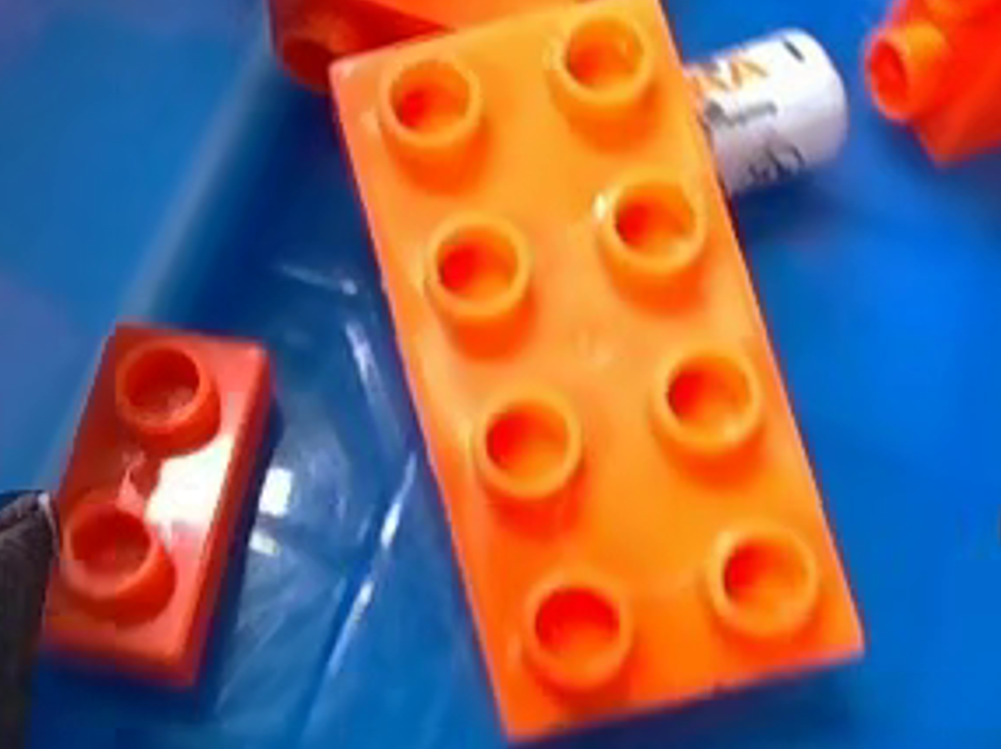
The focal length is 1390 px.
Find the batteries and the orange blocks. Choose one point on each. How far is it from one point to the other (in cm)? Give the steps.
Batteries: pixel (764, 103), depth ≈ 13.0 cm
Orange blocks: pixel (600, 362), depth ≈ 11.1 cm
Offset in the image plane ≈ 3.2 cm
Depth offset = 13.0 - 11.1 = 1.9 cm
Straight-line distance = √(offset in the image plane² + depth offset²) = √(3.2² + 1.9²) = 3.7 cm
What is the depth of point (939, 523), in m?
0.120
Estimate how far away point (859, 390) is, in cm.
12.6
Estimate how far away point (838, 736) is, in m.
0.112
